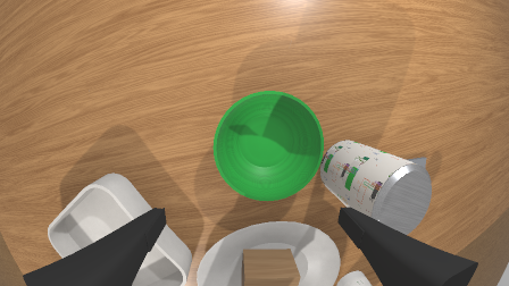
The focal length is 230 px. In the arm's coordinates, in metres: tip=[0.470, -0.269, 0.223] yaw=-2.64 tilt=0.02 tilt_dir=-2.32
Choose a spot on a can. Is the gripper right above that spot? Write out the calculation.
Can: pixel (377, 184)
Going straight down, the gripper lands at: (244, 163)
Gap right in the picture ≈ 0.093 m
Gap up in the picture ≈ 0.011 m (measured parallel to the ground, though from here the point appears below the landing spot)
Picture right, in the arm's axes = (cos(yaw), sin(yaw)) = (cos(-2.64), sin(-2.64)) = (-0.877, -0.481)
Picture up, in the arm's axes = (-sin(yaw), cos(yaw)) = (0.481, -0.877)
Move = gap right * picture right + gap up * picture up = 0.093 * (-0.877, -0.481) + 0.011 * (0.481, -0.877) = (-0.076, -0.054) m
New position = tip + move = (0.470, -0.269) + (-0.076, -0.054) = (0.394, -0.323) m
Length of the move = sqrt((-0.076)^2 + (-0.054)^2) = 0.093 m
Lined up (within 0.02 m)? 0.093 >= 0.02, so no
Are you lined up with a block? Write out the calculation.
Block: pixel (268, 275)
Going straight down, the gripper lands at: (244, 163)
Gap right in the picture ≈ 0.026 m
Gap up in the picture ≈ -0.115 m
Picture right, in the arm's axes = (cos(yaw), sin(yaw)) = (cos(-2.64), sin(-2.64)) = (-0.877, -0.481)
Picture up, in the arm's axes = (-sin(yaw), cos(yaw)) = (0.481, -0.877)
Move = gap right * picture right + gap up * picture up = 0.026 * (-0.877, -0.481) + (-0.115) * (0.481, -0.877) = (-0.078, 0.088) m
New position = tip + move = (0.470, -0.269) + (-0.078, 0.088) = (0.392, -0.181) m
Length of the move = sqrt((-0.078)^2 + 0.088^2) = 0.118 m
Lined up (within 0.02 m)? 0.118 >= 0.02, so no
